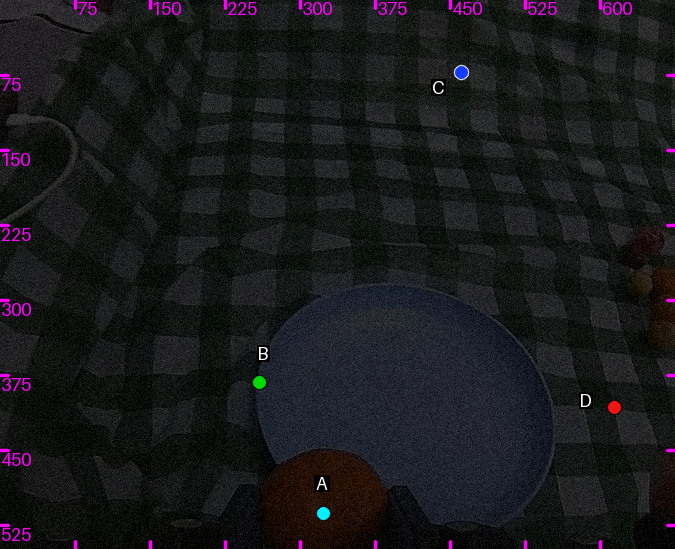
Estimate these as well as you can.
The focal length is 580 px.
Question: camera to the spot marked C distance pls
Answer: Roughly 65.0 cm from the viewpoint.

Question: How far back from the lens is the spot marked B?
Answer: Close to 35.4 cm.

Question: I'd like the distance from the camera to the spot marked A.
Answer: 12.9 cm.

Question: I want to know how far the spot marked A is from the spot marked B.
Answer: About 23.0 cm apart.

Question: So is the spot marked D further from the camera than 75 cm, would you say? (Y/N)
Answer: N

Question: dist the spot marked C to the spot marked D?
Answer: My estimate is 42.6 cm.

